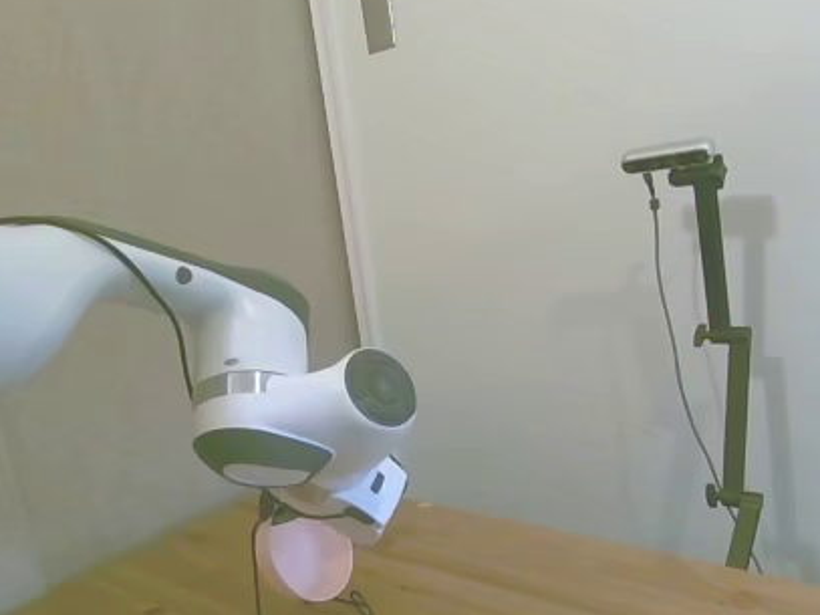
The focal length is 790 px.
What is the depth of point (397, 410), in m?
0.63
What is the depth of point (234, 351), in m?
0.63
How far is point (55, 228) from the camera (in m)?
0.53
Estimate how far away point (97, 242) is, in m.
0.55
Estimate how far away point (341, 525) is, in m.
0.81
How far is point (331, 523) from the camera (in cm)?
81.8
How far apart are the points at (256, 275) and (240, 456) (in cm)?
15.7
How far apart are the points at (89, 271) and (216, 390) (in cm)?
13.5
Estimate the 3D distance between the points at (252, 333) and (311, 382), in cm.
6.6
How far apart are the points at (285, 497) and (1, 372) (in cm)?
37.4
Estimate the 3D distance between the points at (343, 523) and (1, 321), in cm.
42.3
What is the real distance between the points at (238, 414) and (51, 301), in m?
0.17
